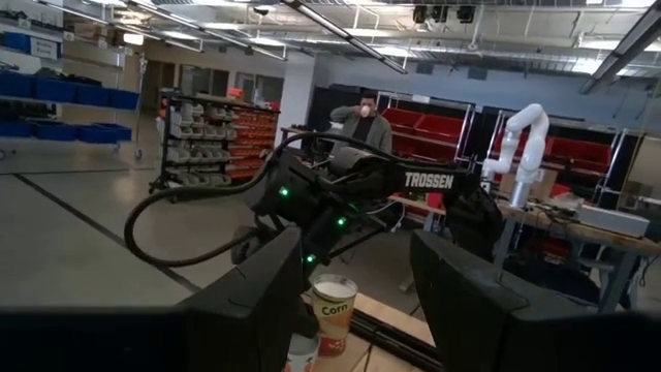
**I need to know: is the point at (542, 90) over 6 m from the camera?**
no

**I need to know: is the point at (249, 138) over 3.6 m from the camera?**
yes

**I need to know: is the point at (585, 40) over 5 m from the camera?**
no

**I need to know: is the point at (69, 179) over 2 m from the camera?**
yes

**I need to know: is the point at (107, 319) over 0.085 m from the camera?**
no

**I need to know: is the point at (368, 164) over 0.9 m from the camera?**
no

